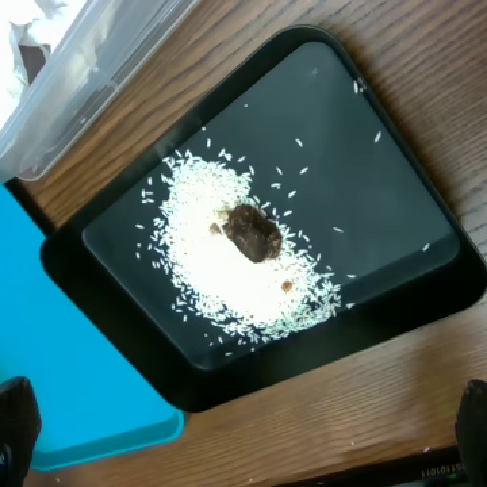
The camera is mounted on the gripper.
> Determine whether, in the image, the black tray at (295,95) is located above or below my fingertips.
Above.
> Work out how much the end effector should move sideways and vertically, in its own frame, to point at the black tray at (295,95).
Right: 2.9 cm / up: 4.2 cm.
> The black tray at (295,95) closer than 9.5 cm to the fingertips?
No.
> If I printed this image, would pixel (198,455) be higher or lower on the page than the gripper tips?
Lower.
